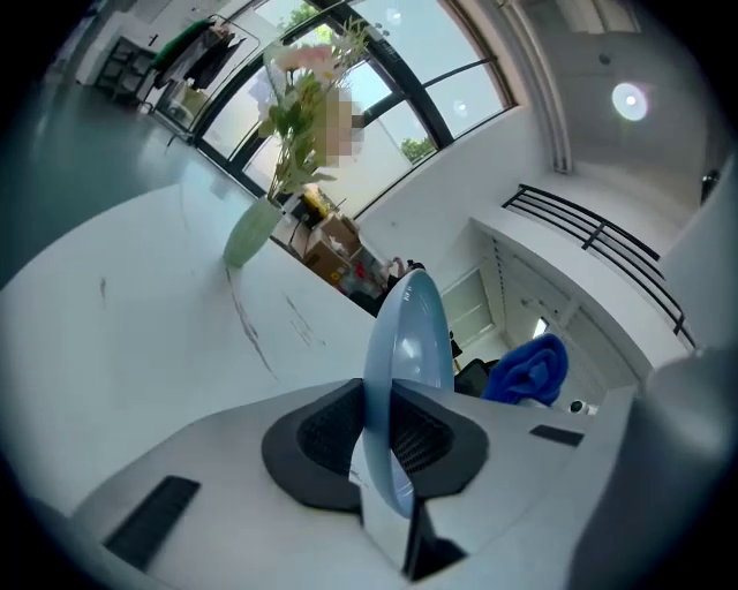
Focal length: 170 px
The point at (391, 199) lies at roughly 218.9 cm from the camera.
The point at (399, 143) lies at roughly 198.2 cm from the camera.
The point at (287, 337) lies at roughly 26.8 cm from the camera.
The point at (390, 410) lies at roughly 8.8 cm from the camera.
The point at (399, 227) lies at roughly 243.5 cm from the camera.
